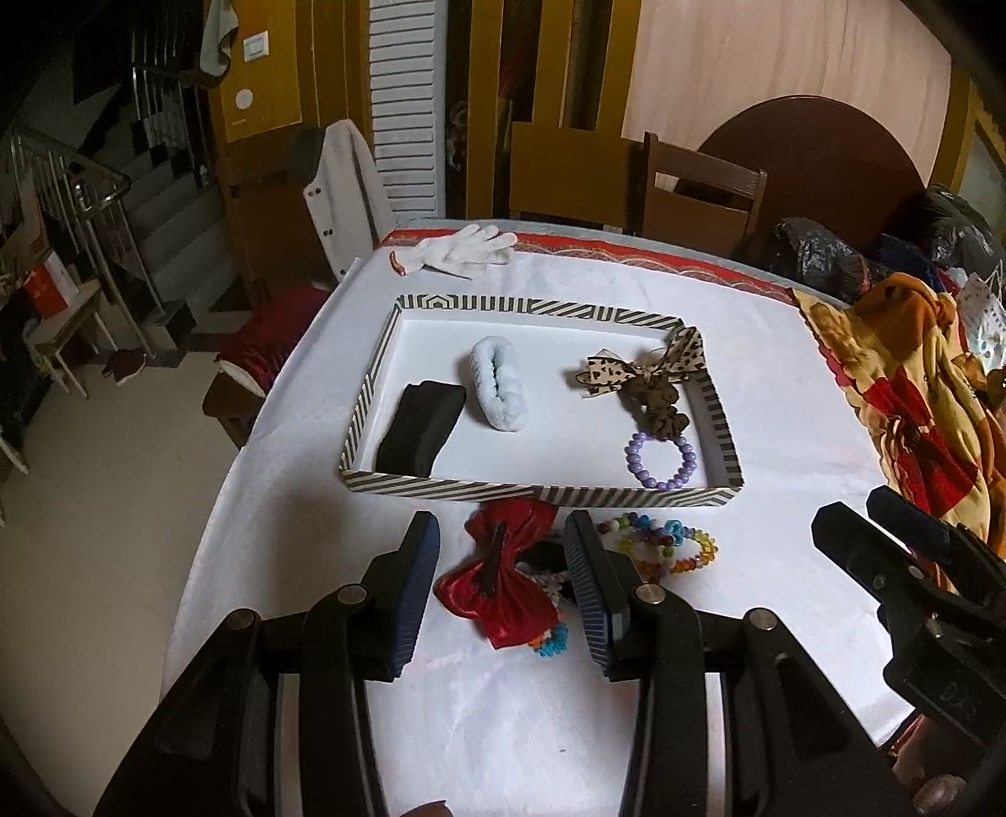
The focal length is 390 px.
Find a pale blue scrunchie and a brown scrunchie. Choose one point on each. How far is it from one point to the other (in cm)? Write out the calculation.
Pale blue scrunchie: at (502, 391), depth ≈ 32.0 cm
Brown scrunchie: at (647, 380), depth ≈ 37.0 cm
Difference in the image plane ≈ 14.8 cm
Depth difference = 37.0 - 32.0 = 5.0 cm
Distance = √(difference in the image plane² + depth difference²) = √(14.8² + 5.0²) = 15.6 cm
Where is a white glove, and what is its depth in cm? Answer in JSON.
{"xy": [463, 249], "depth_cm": 52.9}
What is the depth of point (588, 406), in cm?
36.6
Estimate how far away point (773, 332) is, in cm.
49.0
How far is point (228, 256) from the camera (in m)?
1.830
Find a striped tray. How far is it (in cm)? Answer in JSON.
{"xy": [541, 493], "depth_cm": 27.9}
